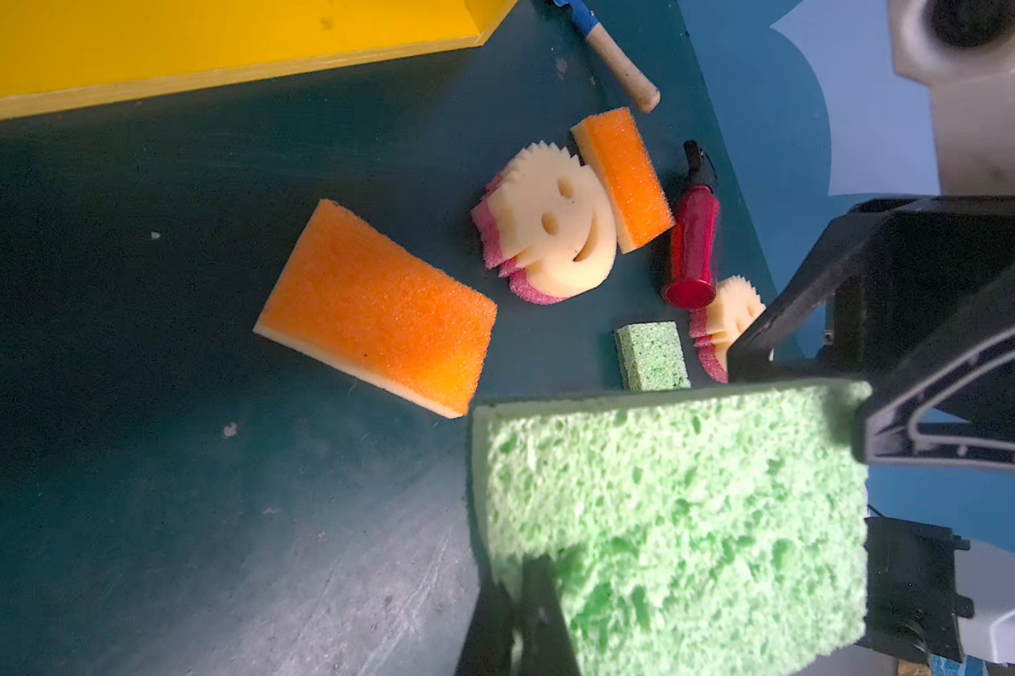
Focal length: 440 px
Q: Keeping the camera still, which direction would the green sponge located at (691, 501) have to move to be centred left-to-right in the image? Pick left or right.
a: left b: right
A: a
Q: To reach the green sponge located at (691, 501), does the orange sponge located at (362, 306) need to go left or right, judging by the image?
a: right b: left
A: a
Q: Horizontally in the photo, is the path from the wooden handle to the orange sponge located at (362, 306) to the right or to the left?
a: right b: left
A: b
